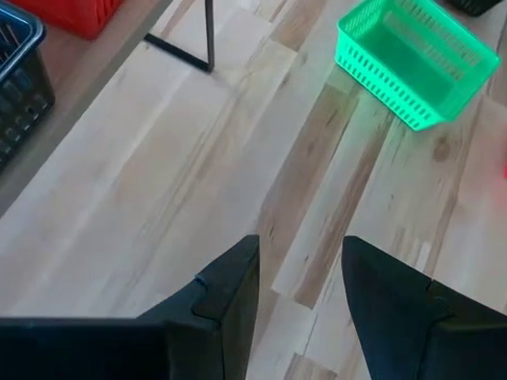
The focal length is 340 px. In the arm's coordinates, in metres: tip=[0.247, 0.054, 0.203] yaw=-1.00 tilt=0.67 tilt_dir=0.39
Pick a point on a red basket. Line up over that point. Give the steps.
Red basket: pixel (81, 16)
Going straight down, the gripper lands at: (254, 286)
Error right in the image ≈ -0.106 m
Error up in the image ≈ 0.125 m
Image right, in the arm's axes = (cos(yaw), sin(yaw)) = (cos(-1.00), sin(-1.00)) = (0.540, -0.841)
Image up, in the arm's axes = (-sin(yaw), cos(yaw)) = (0.841, 0.540)
Move = error right · image right + error up · image up = -0.106 · (0.540, -0.841) + 0.125 · (0.841, 0.540) = (0.048, 0.157) m
Goal = tip + move = (0.247, 0.054) + (0.048, 0.157) = (0.295, 0.211) m
Length of the move = √(0.048² + 0.157²) = 0.164 m
Lined up to begin with (within 0.02 m)? 0.164 ≥ 0.02, so no
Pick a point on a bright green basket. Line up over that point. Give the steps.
Bright green basket: pixel (413, 56)
Going straight down, the gripper lands at: (254, 286)
Error right in the image ≈ 0.193 m
Error up in the image ≈ 0.279 m
Image right, in the arm's axes = (cos(yaw), sin(yaw)) = (cos(-1.00), sin(-1.00)) = (0.540, -0.841)
Image up, in the arm's axes = (-sin(yaw), cos(yaw)) = (0.841, 0.540)
Move = error right · image right + error up · image up = 0.193 · (0.540, -0.841) + 0.279 · (0.841, 0.540) = (0.339, -0.012) m
Goal = tip + move = (0.247, 0.054) + (0.339, -0.012) = (0.586, 0.042) m
Length of the move = √(0.339² + (-0.012)²) = 0.339 m
Lined up to begin with (within 0.02 m)? 0.339 ≥ 0.02, so no
